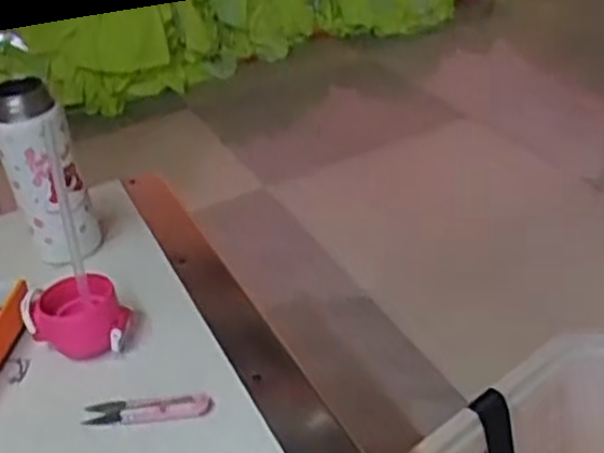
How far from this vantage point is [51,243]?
80.4 centimetres

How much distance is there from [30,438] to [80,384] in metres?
0.06

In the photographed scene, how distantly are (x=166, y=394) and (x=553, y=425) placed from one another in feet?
2.72

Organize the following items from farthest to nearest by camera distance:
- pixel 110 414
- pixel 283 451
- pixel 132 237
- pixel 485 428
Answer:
pixel 485 428
pixel 132 237
pixel 110 414
pixel 283 451

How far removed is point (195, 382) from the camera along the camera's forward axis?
0.66 meters

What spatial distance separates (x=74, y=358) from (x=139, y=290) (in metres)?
0.08

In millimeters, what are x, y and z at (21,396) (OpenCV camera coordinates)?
(-231, 140, 672)

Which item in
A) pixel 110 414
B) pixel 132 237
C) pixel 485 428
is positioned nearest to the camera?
pixel 110 414

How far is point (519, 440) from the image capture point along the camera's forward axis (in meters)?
1.28

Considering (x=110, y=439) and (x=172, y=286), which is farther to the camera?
(x=172, y=286)

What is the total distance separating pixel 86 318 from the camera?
2.272ft

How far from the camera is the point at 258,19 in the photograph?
274.0 cm

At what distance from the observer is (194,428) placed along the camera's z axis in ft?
2.02

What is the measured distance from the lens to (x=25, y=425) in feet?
2.11

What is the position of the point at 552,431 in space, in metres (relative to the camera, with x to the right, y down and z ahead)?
(0.403, 0.331, 1.293)

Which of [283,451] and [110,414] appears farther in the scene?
[110,414]

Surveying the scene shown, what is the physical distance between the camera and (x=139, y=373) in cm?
68.7

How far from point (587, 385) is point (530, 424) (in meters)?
0.11

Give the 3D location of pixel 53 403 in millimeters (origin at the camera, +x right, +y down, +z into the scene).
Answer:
(-201, 144, 661)

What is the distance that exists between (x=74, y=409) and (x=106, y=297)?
0.10 metres

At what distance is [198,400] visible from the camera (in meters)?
0.64

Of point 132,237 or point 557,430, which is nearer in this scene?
point 132,237

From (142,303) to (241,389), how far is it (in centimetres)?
14.5
